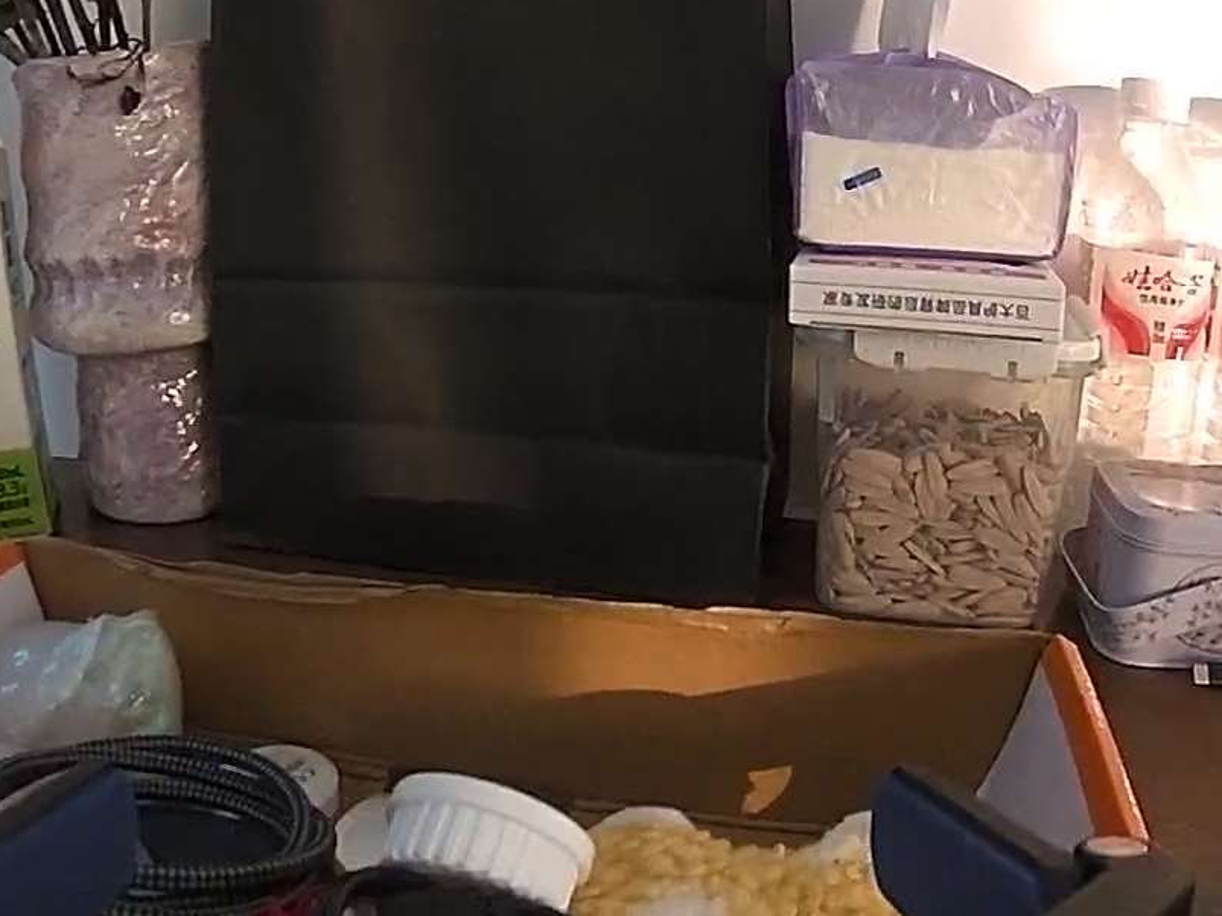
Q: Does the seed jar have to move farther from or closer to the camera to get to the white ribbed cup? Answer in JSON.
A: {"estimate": "closer"}
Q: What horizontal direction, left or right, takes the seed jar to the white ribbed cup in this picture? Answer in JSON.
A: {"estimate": "left"}
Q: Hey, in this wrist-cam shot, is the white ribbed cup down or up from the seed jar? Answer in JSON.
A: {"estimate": "down"}
